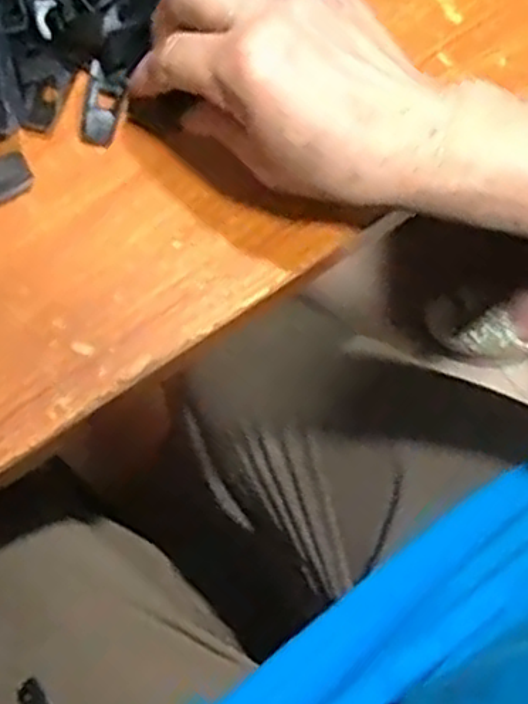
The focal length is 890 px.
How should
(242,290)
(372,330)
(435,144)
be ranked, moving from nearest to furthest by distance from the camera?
(435,144) → (242,290) → (372,330)

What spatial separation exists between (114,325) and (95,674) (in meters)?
0.19

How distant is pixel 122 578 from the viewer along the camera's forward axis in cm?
51.3

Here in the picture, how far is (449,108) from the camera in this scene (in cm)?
34.2

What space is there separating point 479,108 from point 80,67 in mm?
200

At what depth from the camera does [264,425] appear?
0.63m

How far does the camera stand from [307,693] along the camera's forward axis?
45.6 centimetres

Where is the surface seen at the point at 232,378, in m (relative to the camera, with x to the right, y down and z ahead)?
(-0.024, 0.018, 0.631)

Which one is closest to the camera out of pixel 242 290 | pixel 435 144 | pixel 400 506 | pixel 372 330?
pixel 435 144

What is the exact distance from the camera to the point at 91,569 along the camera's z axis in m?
0.50

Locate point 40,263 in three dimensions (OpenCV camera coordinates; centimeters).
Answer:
(-10.5, -4.2, 41.0)

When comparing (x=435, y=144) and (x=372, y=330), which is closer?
(x=435, y=144)

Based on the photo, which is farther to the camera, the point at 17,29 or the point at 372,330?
the point at 372,330

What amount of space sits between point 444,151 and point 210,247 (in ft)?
0.41

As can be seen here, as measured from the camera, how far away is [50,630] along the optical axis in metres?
0.47

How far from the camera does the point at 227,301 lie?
40.8 centimetres

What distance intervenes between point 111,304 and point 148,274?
2.2 centimetres

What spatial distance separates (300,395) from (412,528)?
0.447ft

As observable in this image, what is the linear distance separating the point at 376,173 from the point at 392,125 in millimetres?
19

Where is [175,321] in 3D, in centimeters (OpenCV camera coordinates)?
(-4.1, -1.4, 40.4)

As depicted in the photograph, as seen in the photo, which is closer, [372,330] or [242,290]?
[242,290]

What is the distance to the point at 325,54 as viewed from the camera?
339mm

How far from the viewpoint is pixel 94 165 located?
42.4 centimetres
